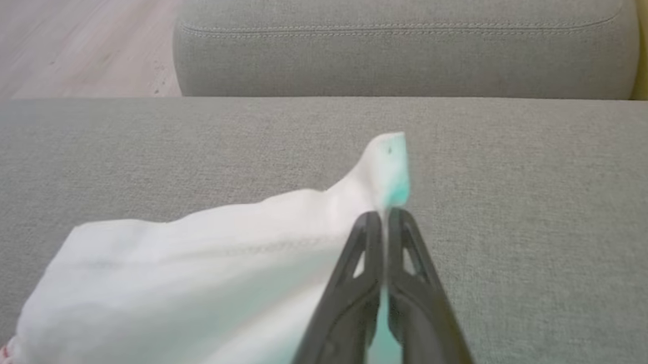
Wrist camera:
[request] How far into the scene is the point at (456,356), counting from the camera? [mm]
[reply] 61 millimeters.
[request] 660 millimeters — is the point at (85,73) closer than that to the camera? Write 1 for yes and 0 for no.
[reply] 0
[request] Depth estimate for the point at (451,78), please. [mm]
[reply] 448 millimeters.
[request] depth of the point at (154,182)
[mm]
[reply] 304 millimeters.
